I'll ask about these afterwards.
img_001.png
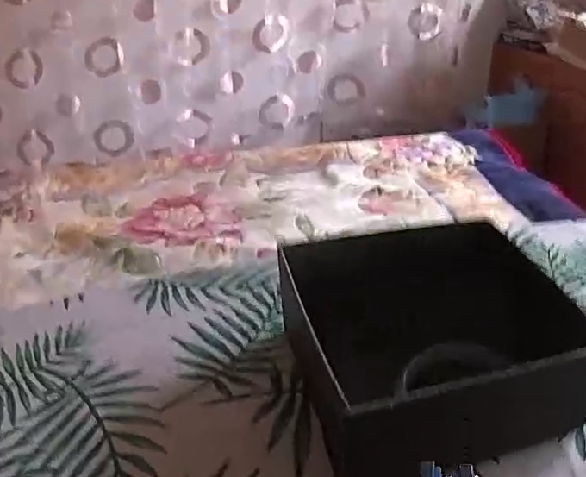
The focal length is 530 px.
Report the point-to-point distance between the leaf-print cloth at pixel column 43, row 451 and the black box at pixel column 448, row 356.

Taking depth into account, the leaf-print cloth at pixel column 43, row 451 and the black box at pixel column 448, row 356 are 22.4 centimetres apart.

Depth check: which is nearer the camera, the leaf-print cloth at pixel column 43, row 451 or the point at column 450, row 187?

Checking the leaf-print cloth at pixel column 43, row 451 against the point at column 450, row 187, the one with less depth is the leaf-print cloth at pixel column 43, row 451.

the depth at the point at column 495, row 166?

The point at column 495, row 166 lies at roughly 130.5 centimetres from the camera.

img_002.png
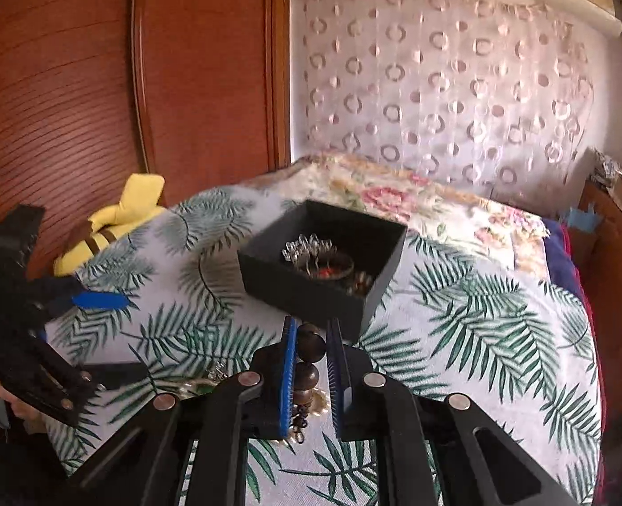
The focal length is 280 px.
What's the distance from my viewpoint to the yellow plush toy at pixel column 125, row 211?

Measured from the camera, the yellow plush toy at pixel column 125, row 211 is 57.0 centimetres away.

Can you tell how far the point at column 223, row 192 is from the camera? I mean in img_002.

The point at column 223, row 192 sits 50.1 centimetres from the camera.

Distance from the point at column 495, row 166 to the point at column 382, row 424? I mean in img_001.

The direct distance between the point at column 382, row 424 and the point at column 495, row 166 works out to 125.2 centimetres.

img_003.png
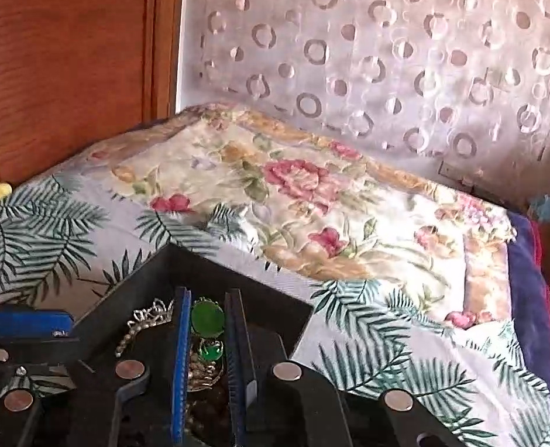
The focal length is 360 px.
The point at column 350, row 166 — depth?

From the lens, the point at column 350, row 166 is about 127.5 centimetres away.

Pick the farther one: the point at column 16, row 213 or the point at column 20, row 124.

Of the point at column 16, row 213 and the point at column 20, row 124, the one with the larger depth is the point at column 20, row 124.

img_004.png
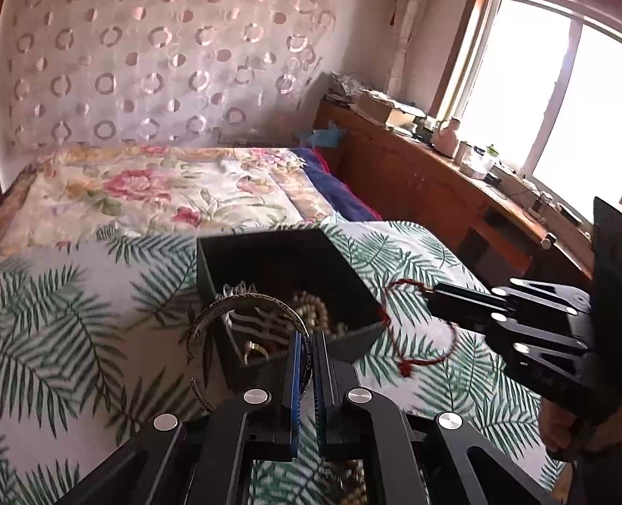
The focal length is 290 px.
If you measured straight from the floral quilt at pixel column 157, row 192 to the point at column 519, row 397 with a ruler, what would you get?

Measured point to point, the floral quilt at pixel column 157, row 192 and the point at column 519, row 397 are 107.2 centimetres apart.

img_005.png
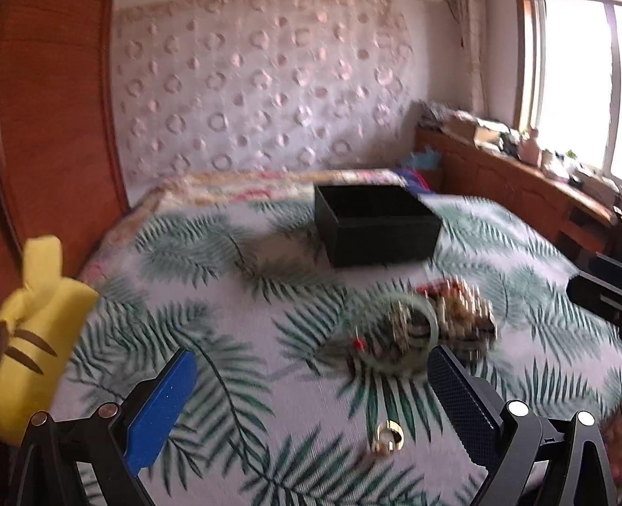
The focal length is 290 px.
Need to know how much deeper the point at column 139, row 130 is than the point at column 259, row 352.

The depth offset of the point at column 139, row 130 relative to the point at column 259, row 352 is 153.0 centimetres.

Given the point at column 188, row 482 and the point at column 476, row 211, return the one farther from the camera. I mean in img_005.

Depth comparison of the point at column 188, row 482 and the point at column 476, row 211: the farther is the point at column 476, row 211.

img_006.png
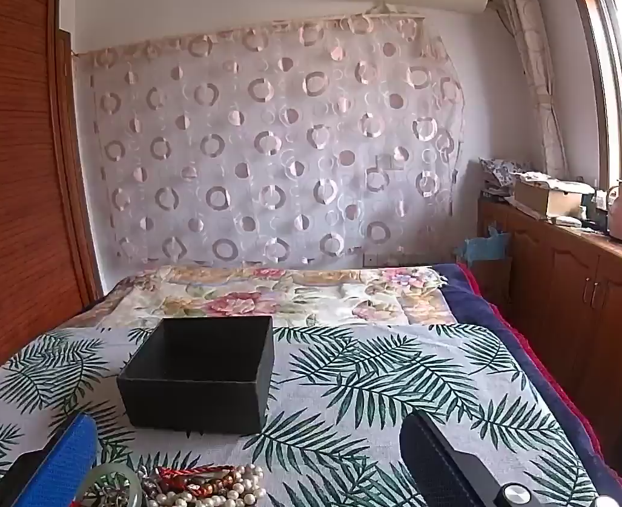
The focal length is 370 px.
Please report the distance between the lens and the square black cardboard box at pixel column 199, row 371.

The range from the camera to the square black cardboard box at pixel column 199, row 371 is 38.9 centimetres.

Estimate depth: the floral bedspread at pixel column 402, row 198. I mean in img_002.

In camera coordinates, the floral bedspread at pixel column 402, row 198 has a depth of 114.8 centimetres.

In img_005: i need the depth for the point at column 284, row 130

The z-distance from the camera to the point at column 284, row 130 is 201.7 centimetres.

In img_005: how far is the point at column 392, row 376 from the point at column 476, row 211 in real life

The point at column 476, row 211 and the point at column 392, row 376 are 41.6 centimetres apart.

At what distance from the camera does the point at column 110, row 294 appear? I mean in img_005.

The depth at the point at column 110, row 294 is 26.3 centimetres.

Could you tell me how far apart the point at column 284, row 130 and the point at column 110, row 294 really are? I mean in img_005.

Between the point at column 284, row 130 and the point at column 110, row 294, the distance is 200.4 centimetres.

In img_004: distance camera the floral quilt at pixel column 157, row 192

Looking through the camera, the floral quilt at pixel column 157, row 192 is about 87.9 centimetres away.

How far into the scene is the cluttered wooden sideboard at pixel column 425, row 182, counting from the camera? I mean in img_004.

The z-distance from the camera to the cluttered wooden sideboard at pixel column 425, row 182 is 144.4 centimetres.

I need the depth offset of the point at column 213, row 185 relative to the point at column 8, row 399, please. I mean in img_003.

Seen from the camera, the point at column 213, row 185 lies further off than the point at column 8, row 399 by about 93.3 centimetres.

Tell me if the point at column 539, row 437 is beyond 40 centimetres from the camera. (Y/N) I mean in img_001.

N

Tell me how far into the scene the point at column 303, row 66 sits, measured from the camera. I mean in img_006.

The point at column 303, row 66 appears at a camera distance of 198.8 centimetres.

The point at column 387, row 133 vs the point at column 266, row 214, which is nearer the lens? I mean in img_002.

From the camera's viewpoint, the closer of the point at column 387, row 133 and the point at column 266, row 214 is the point at column 266, row 214.

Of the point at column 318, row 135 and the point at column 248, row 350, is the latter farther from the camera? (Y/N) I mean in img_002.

N

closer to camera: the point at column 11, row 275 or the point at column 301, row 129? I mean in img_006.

The point at column 11, row 275 and the point at column 301, row 129 differ in depth, and the closer of them is the point at column 11, row 275.

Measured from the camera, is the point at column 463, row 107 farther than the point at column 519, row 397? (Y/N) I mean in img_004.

Y

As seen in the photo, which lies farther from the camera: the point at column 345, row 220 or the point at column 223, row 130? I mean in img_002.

Between the point at column 345, row 220 and the point at column 223, row 130, the more distant from the lens is the point at column 223, row 130.

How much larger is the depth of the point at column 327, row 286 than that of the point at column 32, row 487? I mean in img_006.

The point at column 327, row 286 sits deeper in the scene than the point at column 32, row 487, by 137.4 centimetres.

